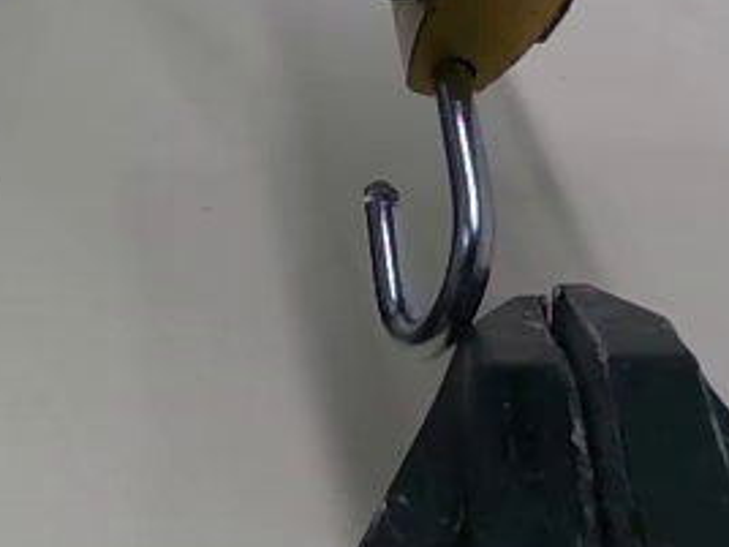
Distance of point (531, 322) from camera < 7 cm?
Answer:
no
What distance separates point (191, 284) from the camera? A rough figure will do.
Answer:
about 24 cm
Give me the range from the camera to point (599, 540). A rough figure will do.
Answer:
about 6 cm
